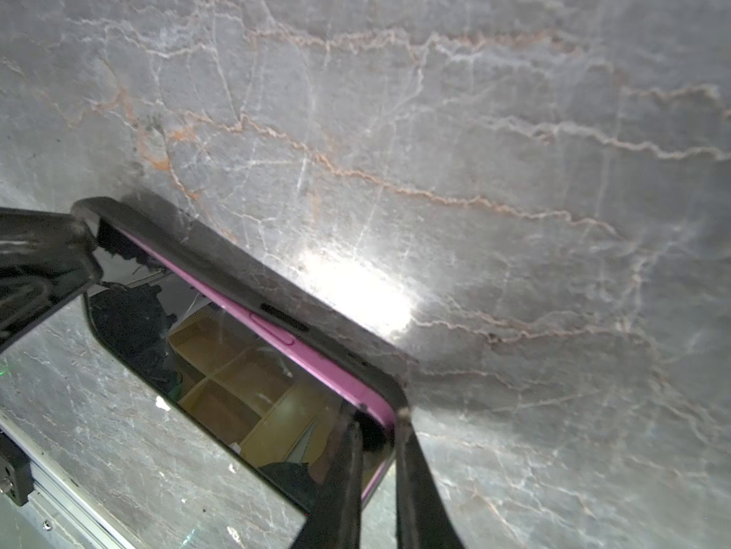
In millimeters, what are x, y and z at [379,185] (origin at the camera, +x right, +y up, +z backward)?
(4, 24, -86)

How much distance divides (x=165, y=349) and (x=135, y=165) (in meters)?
0.069

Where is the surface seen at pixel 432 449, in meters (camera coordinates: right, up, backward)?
(0.024, -0.057, -0.110)

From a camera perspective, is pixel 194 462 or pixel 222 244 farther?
pixel 194 462

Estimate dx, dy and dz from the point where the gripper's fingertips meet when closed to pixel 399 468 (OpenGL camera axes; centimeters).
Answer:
(0.5, 0.3, 2.0)

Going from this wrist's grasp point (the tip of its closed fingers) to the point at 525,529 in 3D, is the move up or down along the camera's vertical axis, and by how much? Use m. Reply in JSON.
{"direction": "down", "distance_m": 0.033}

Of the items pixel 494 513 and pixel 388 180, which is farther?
pixel 494 513

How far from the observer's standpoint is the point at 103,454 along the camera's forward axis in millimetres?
226

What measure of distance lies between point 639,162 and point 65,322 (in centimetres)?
26.4

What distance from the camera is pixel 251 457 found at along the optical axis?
0.124m

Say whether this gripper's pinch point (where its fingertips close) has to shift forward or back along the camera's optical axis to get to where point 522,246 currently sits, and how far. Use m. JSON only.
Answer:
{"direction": "back", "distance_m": 0.019}

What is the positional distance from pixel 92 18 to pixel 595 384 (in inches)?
7.51

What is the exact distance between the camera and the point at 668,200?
63mm

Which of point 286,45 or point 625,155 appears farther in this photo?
point 286,45

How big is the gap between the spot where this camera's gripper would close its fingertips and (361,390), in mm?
14

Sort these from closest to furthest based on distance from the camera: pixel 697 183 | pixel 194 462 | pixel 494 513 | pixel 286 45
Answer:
pixel 697 183 → pixel 286 45 → pixel 494 513 → pixel 194 462

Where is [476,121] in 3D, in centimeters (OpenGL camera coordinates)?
(2.7, 3.4, -7.2)

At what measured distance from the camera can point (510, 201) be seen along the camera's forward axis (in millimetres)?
75

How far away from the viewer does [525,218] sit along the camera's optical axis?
7.5 centimetres

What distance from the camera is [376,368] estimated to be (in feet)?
0.349

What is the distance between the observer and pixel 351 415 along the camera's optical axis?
105mm

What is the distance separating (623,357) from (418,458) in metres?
0.056

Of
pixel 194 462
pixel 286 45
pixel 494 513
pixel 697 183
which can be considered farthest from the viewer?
pixel 194 462

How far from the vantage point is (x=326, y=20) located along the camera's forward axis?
3.06 inches

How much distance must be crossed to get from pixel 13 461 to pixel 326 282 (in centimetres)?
37.8

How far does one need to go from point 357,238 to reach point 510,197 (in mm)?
43

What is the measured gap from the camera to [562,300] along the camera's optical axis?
0.077m
